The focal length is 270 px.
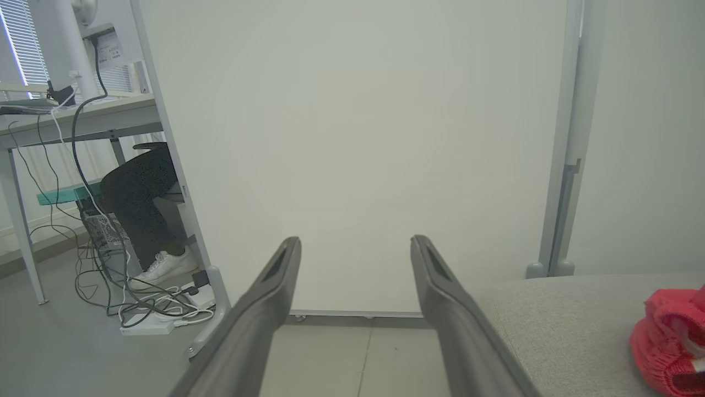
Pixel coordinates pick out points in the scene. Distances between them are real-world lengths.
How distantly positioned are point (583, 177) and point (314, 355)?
81.3cm

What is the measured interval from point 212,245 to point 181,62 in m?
0.50

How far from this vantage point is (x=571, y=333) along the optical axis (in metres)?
0.31

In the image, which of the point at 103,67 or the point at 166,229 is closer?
the point at 103,67

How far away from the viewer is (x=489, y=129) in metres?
0.60

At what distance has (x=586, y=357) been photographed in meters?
0.28

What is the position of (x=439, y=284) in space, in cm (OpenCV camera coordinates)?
(2.6, 2.6, 7.9)

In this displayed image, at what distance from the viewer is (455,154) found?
0.63m

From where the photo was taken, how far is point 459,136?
2.010ft

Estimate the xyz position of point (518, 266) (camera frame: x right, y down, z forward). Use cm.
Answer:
(43.3, 17.7, 69.1)

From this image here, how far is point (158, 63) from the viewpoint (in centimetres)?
64.8

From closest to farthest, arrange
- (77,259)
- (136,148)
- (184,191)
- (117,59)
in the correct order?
(184,191), (117,59), (136,148), (77,259)

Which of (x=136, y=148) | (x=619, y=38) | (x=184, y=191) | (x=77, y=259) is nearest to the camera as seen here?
(x=619, y=38)

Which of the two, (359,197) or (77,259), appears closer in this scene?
(359,197)

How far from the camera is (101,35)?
0.93 meters

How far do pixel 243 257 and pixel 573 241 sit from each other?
88.1 cm

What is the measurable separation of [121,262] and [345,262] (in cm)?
107.2

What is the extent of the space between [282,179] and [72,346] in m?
0.96

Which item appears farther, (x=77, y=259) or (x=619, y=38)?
(x=77, y=259)

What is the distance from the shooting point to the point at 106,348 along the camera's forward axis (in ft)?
2.79

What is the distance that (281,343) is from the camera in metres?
0.81

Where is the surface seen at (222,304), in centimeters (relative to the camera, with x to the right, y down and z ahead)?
(-41.2, 34.2, 86.1)

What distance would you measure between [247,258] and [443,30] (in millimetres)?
768
